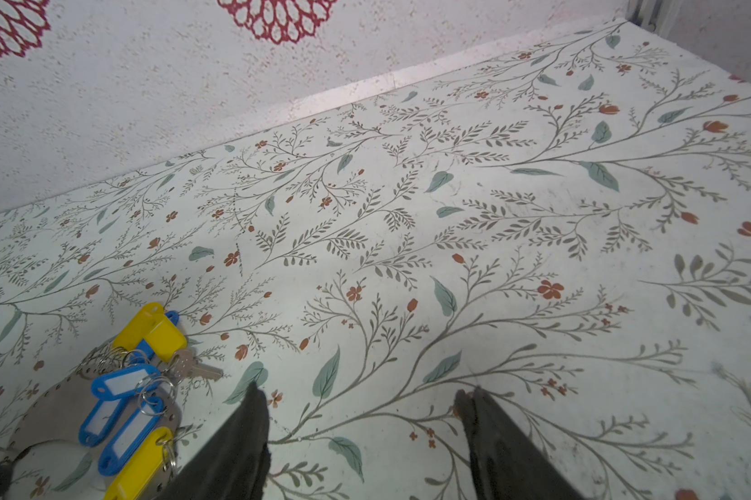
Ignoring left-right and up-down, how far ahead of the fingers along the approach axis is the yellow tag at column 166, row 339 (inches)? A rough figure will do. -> 5
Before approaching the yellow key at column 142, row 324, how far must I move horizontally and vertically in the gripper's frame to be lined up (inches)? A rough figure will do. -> left 8 / down 4
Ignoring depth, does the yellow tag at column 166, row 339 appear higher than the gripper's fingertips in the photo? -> yes
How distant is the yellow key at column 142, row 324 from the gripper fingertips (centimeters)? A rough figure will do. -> 27
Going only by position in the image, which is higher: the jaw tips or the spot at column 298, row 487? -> the jaw tips
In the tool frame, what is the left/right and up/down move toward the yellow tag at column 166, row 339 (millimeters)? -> left 168 / down 100
